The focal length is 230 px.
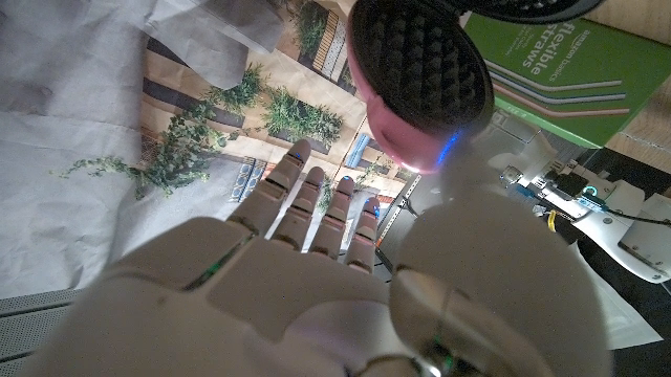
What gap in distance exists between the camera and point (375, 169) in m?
0.96

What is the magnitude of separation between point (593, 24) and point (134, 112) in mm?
702

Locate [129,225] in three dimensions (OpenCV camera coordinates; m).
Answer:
(-0.518, 0.066, 0.579)

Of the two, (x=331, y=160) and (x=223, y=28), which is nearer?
(x=223, y=28)

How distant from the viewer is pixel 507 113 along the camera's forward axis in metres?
0.36

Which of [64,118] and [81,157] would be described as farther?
[81,157]

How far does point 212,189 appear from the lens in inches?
24.77

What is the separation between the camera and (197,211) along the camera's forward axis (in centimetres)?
64.4

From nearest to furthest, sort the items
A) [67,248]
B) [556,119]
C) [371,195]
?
[556,119] < [67,248] < [371,195]

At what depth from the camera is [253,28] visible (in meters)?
0.48

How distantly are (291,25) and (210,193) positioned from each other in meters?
0.43

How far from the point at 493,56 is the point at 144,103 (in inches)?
24.03

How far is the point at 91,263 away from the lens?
59.1 cm

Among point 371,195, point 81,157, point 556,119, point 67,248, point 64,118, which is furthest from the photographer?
point 371,195

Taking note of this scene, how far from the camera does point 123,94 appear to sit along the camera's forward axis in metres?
0.47

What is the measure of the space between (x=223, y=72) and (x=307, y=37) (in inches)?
8.04

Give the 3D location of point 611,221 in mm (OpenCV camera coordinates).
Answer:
(336, 28, 290)

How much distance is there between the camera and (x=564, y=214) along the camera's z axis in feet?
1.12

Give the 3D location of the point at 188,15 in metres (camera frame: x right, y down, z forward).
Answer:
(-0.288, -0.320, 0.447)

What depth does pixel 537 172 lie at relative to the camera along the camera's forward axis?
34.3cm

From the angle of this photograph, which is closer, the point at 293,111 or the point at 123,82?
the point at 123,82

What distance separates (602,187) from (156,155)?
2.557 ft

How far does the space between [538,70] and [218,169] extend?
24.88 inches
